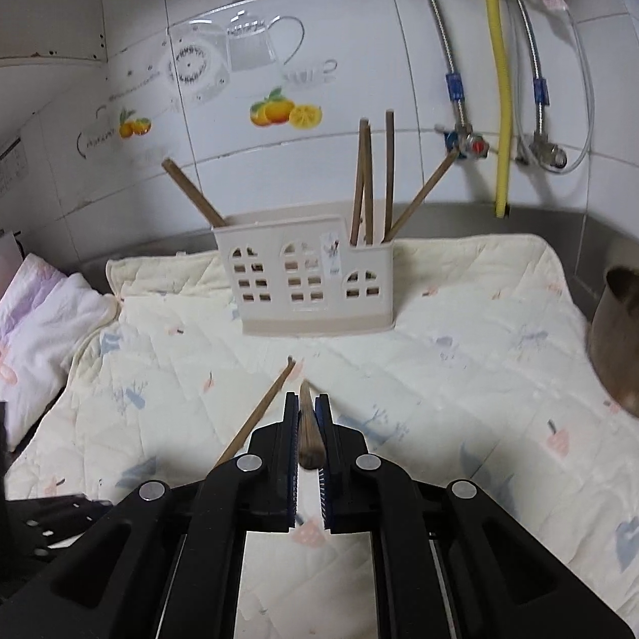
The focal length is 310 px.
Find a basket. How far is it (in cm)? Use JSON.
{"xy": [296, 276], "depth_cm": 33.7}
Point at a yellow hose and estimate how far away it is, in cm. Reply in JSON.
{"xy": [504, 111], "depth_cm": 28.9}
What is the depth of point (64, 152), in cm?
39.5
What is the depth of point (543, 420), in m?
0.21
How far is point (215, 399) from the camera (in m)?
0.31
